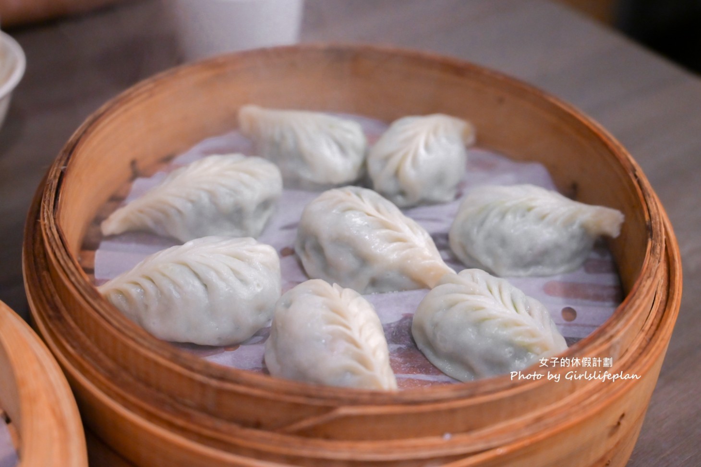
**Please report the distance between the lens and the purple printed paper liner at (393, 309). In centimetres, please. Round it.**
40 centimetres.

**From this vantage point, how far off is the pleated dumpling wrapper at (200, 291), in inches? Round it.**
15 inches.

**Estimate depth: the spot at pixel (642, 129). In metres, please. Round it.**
0.56 metres.

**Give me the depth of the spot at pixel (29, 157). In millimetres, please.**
511 millimetres.

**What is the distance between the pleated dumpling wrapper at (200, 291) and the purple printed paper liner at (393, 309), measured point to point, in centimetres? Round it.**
8 centimetres.

